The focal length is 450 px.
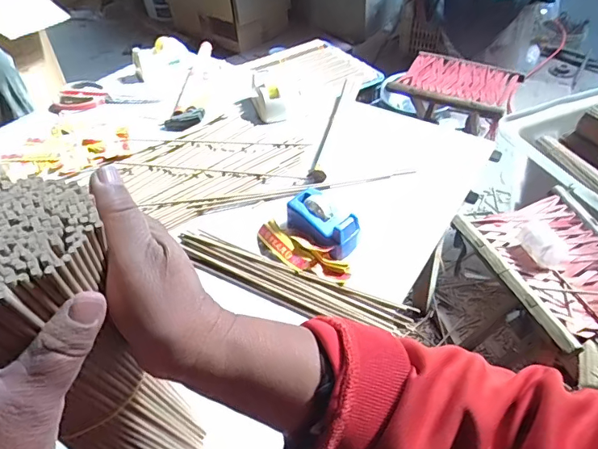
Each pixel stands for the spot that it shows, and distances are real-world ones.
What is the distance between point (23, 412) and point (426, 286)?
85.5cm

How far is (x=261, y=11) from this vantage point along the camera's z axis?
6.554 feet

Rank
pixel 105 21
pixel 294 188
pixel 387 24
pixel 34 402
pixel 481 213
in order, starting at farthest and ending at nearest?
pixel 105 21
pixel 387 24
pixel 481 213
pixel 294 188
pixel 34 402

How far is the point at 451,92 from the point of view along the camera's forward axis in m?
1.21

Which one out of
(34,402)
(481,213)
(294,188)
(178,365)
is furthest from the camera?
(481,213)

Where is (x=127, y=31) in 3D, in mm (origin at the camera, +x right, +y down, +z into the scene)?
(-872, -990, 2386)

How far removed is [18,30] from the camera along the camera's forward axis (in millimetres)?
1395

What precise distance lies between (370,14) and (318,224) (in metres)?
1.71

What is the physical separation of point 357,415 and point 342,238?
357 mm

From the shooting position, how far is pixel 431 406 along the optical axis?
0.24 meters

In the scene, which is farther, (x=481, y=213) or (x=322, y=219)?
(x=481, y=213)

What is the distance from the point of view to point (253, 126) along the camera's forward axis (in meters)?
0.83

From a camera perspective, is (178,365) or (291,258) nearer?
(178,365)

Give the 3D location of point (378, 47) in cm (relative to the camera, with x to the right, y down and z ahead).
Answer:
(35.5, -78.3, 198.7)

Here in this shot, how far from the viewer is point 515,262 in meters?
0.74

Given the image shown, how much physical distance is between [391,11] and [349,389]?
2.18 m

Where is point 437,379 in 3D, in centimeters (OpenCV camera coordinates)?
(7.7, 8.6, 24.7)

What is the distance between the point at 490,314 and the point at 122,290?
3.123 ft

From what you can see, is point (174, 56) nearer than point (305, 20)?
Yes

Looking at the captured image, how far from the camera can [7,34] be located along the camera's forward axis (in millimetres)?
1342

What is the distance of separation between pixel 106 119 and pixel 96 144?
2.93 inches

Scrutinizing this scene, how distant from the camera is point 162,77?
3.193 ft

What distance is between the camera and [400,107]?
1.63 m
